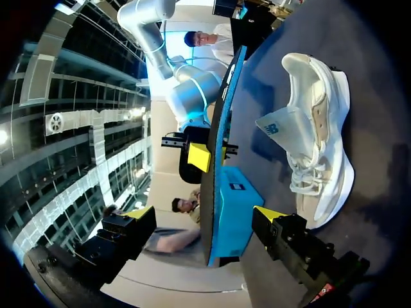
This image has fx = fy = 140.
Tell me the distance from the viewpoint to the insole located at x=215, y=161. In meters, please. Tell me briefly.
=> 0.13 metres, roughly.
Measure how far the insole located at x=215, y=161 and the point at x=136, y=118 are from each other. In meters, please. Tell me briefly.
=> Around 7.08 metres.
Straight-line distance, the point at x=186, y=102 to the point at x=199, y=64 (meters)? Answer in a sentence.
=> My estimate is 1.89 metres.
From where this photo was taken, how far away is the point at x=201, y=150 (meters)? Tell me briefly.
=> About 0.15 metres.
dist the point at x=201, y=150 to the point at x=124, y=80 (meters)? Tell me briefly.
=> Estimated: 6.46 metres.
